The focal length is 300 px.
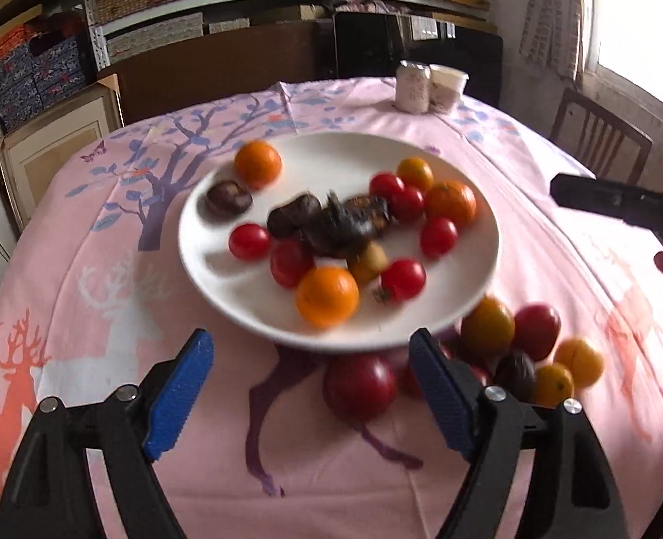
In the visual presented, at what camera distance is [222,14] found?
81.9 cm

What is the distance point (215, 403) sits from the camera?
0.155m

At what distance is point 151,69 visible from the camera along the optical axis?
2.557ft

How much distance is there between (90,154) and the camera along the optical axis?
0.396 meters

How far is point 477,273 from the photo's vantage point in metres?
0.190

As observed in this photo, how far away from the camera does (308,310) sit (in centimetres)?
16.5

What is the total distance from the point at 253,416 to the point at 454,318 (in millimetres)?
126

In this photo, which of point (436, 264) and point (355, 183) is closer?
point (436, 264)

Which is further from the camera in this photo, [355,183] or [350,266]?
[355,183]

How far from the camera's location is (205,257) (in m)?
0.202

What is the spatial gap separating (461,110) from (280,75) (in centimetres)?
81.9

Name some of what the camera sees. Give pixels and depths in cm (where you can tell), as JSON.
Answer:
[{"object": "wooden chair", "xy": [601, 140]}, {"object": "red plum", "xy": [359, 385], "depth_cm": 13.5}, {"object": "white plate", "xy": [218, 276], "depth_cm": 19.6}]

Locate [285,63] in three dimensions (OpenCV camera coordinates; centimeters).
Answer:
(-16.7, -80.9, 96.4)

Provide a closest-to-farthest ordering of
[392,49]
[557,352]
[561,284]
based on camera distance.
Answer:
[557,352] < [561,284] < [392,49]

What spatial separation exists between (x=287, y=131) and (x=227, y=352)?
1.117 feet

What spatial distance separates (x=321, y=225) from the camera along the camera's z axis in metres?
0.177

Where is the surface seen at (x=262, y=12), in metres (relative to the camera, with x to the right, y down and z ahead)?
(-0.270, -1.078, 0.880)

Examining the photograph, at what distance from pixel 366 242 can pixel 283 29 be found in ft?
3.771
